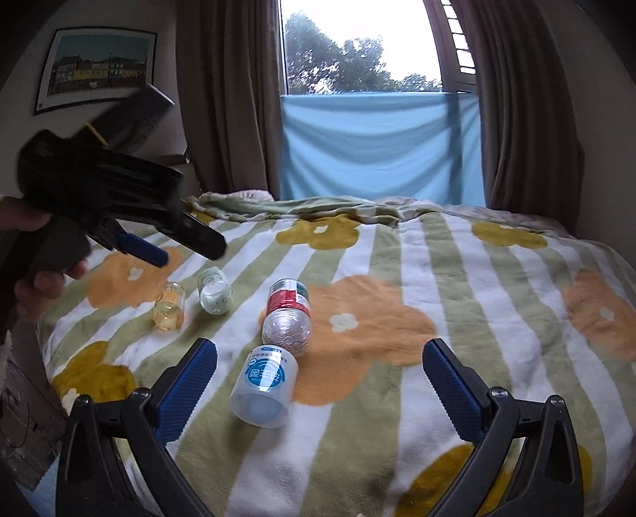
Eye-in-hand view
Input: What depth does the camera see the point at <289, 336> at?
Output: Approximately 27.7 cm.
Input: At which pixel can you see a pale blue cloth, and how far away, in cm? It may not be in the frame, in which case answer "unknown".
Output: <378, 146>, 106.5 cm
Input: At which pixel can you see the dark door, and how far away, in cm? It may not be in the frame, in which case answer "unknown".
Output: unknown
